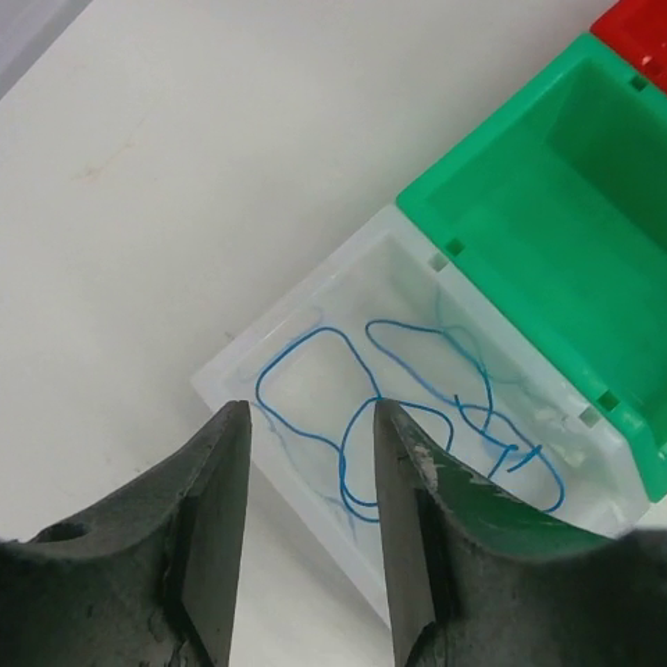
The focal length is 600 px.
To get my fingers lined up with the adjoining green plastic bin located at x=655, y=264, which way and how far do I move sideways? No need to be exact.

Right by 18 centimetres.

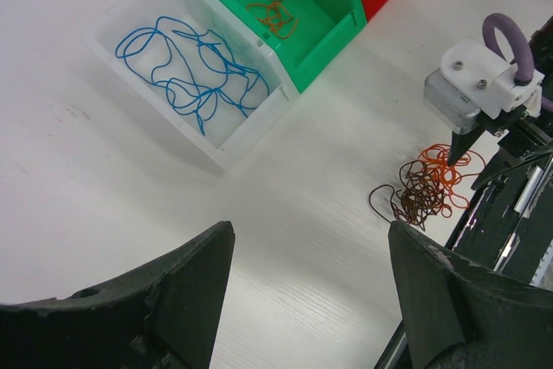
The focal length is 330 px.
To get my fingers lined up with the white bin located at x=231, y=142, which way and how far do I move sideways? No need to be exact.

Left by 9 centimetres.

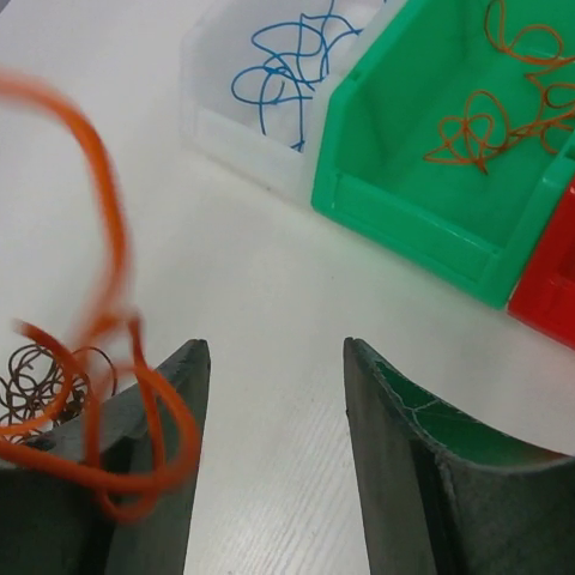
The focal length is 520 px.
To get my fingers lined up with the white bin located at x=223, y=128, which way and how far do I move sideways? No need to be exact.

Left by 3 centimetres.

